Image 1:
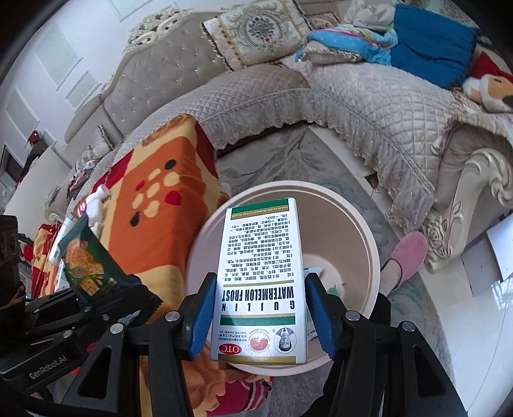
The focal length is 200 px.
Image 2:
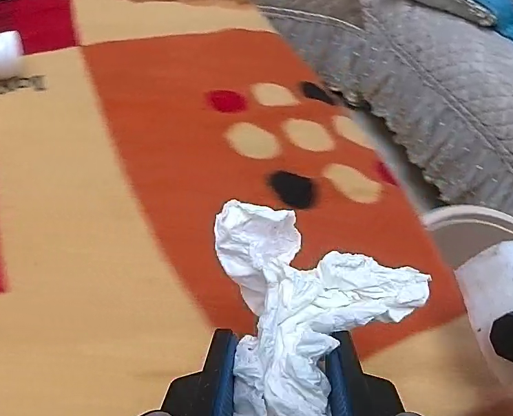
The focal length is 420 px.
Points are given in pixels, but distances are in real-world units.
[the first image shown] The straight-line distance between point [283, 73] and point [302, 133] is 14 inches.
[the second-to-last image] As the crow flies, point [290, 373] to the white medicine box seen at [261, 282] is 6 inches.
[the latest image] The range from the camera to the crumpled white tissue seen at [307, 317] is 4 inches.
